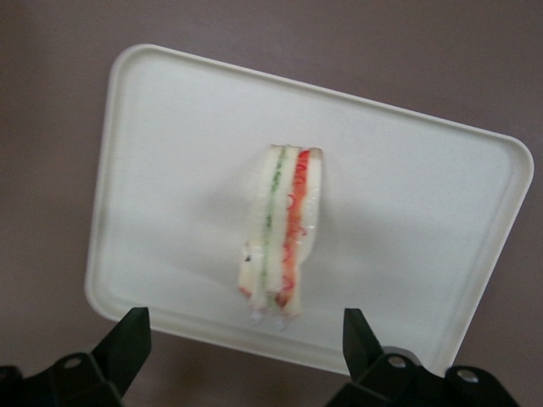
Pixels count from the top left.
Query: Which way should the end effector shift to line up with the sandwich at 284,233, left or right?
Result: The sandwich at 284,233? right.
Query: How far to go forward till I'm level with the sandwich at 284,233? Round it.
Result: Estimated 11 centimetres.
